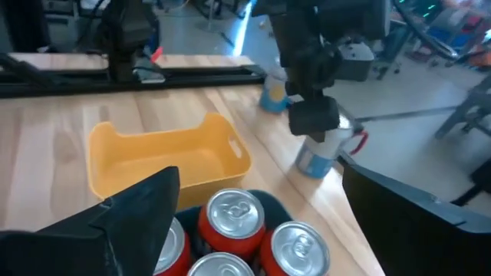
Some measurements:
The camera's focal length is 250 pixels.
### the move, not forward, that aims the claw at the silver can seen at 220,264, in m?
0.03 m to the left, 0.10 m down

### After going 0.03 m forward, am I still short of the silver can seen at 220,264?
yep

### how far the yellow tray seen at 205,149 from gripper fingers
Answer in m.
0.34 m

